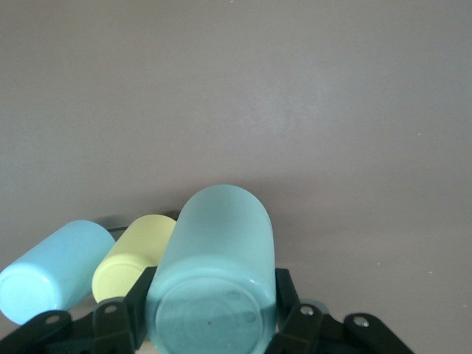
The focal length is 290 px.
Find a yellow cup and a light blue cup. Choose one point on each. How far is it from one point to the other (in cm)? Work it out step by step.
Yellow cup: pixel (140, 247), depth ≈ 22.9 cm
Light blue cup: pixel (210, 302), depth ≈ 11.6 cm
Difference in the image plane ≈ 6.7 cm
Depth difference = 22.9 - 11.6 = 11.3 cm
Distance = √(difference in the image plane² + depth difference²) = √(6.7² + 11.3²) = 13.1 cm
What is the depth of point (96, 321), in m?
0.106
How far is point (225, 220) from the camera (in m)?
0.155
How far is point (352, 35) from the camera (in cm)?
34.9
